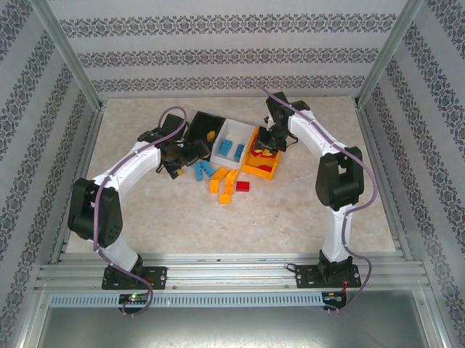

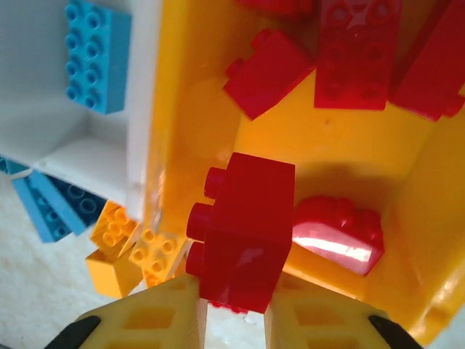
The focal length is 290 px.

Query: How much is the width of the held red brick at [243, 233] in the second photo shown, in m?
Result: 0.027m.
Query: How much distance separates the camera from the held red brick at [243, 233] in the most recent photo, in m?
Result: 0.066m.
